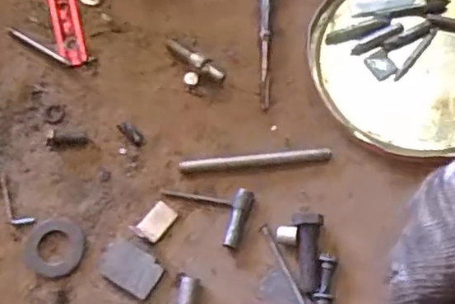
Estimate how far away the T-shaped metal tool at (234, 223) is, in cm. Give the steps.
Opposite edges: (166, 190), (236, 250)
Actual span parallel to the image plane ≈ 7.5 cm
Span in pixels = sqrt((236 - 166)^2 + (250 - 190)^2) = 92 px
Focal length ≈ 590 px
Distance from the camera = focal length * actual span / span in pixels = 590 * 7.5 / 92 = 48.1 cm
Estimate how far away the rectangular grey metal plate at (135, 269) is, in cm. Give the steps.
Opposite edges: (105, 249), (157, 284)
Actual span parallel to the image plane ≈ 4.9 cm
Span in pixels = sqrt((157 - 105)^2 + (284 - 249)^2) = 63 px
Distance from the camera = focal length * actual span / span in pixels = 590 * 4.9 / 63 = 45.9 cm
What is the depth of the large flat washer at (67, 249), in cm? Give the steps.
Opposite edges: (23, 249), (85, 249)
Actual span parallel to the image plane ≈ 5.0 cm
Span in pixels = 85 - 23 = 62 px
Distance from the camera = focal length * actual span / span in pixels = 590 * 5.0 / 62 = 47.6 cm
